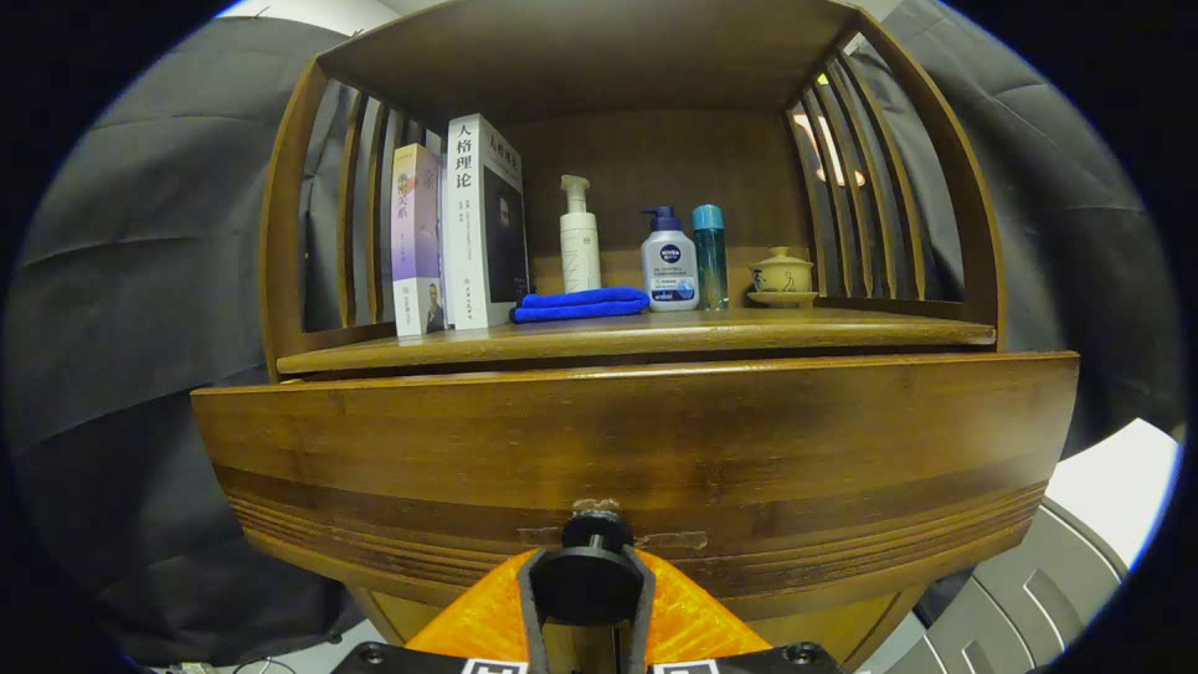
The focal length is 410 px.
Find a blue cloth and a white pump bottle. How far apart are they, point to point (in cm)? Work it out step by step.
Blue cloth: pixel (611, 301), depth ≈ 39.6 cm
White pump bottle: pixel (577, 224), depth ≈ 42.2 cm
Gap across the image ≈ 11.9 cm
Depth gap = 42.2 - 39.6 = 2.6 cm
Distance = √(gap across the image² + depth gap²) = √(11.9² + 2.6²) = 12.2 cm
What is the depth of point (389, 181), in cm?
37.6
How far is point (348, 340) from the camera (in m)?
0.34
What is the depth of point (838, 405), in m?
0.14
